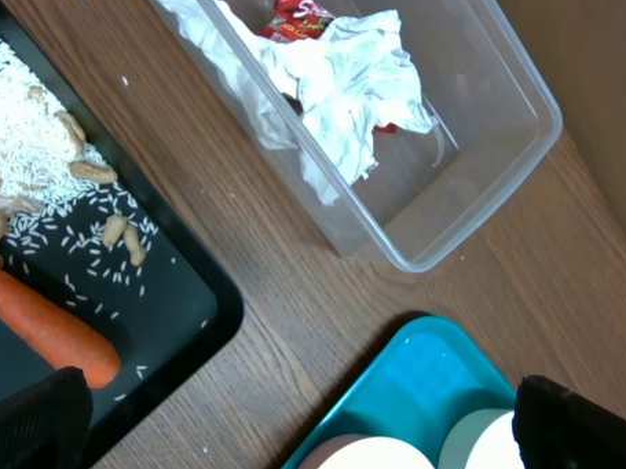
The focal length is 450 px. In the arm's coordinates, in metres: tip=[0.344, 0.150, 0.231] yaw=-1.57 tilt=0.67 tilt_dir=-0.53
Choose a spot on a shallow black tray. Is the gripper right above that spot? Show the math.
Shallow black tray: at (186, 329)
Spot straight below the gripper: (176, 317)
Gap right in the picture ≈ 0.007 m
Gap up in the picture ≈ -0.008 m
Picture right, in the arm's axes = (cos(yaw), sin(yaw)) = (cos(-1.57), sin(-1.57)) = (0.001, -1.000)
Picture up, in the arm's axes = (-sin(yaw), cos(yaw)) = (1.000, 0.001)
Move = gap right · picture right + gap up · picture up = 0.007 · (0.001, -1.000) + (-0.008) · (1.000, 0.001) = (-0.008, -0.007) m
Goal = tip + move = (0.344, 0.150) + (-0.008, -0.007) = (0.336, 0.143) m
Distance to move = √((-0.008)² + (-0.007)²) = 0.011 m
Lined up (within 0.02 m)? 0.011 < 0.02, so yes
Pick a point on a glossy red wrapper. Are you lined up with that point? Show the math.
Glossy red wrapper: at (303, 7)
Spot straight below the gripper: (176, 317)
Gap right in the picture ≈ 0.074 m
Gap up in the picture ≈ 0.223 m
Picture right, in the arm's axes = (cos(yaw), sin(yaw)) = (cos(-1.57), sin(-1.57)) = (0.001, -1.000)
Picture up, in the arm's axes = (-sin(yaw), cos(yaw)) = (1.000, 0.001)
Move = gap right · picture right + gap up · picture up = 0.074 · (0.001, -1.000) + 0.223 · (1.000, 0.001) = (0.223, -0.074) m
Goal = tip + move = (0.344, 0.150) + (0.223, -0.074) = (0.567, 0.076) m
Distance to move = √(0.223² + (-0.074)²) = 0.235 m
Lined up (within 0.02 m)? 0.235 ≥ 0.02, so no
